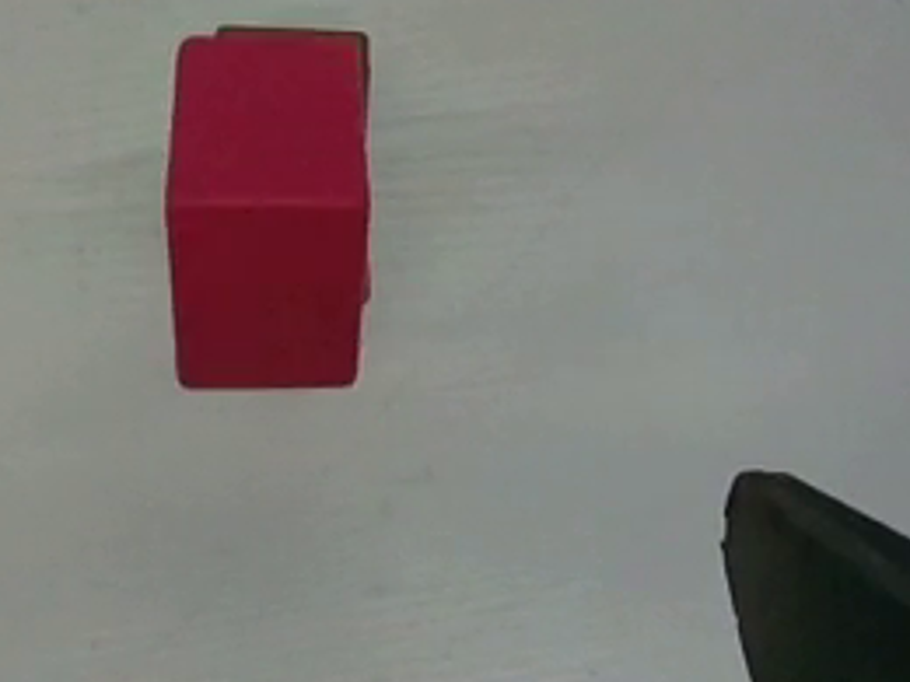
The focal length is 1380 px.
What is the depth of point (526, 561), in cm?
39.8
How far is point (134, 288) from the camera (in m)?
0.388
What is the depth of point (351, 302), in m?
0.212
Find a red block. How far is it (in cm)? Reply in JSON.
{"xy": [271, 106], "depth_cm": 21.2}
